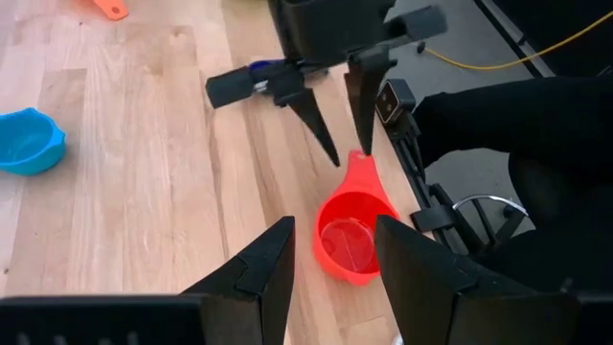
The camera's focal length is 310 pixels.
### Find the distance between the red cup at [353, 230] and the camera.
Around 0.329 meters.

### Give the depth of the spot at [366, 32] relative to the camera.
Around 0.172 meters.

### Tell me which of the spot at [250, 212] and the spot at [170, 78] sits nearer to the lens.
The spot at [250, 212].

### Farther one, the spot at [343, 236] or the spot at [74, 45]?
The spot at [74, 45].

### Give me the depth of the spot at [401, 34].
Around 0.224 meters.

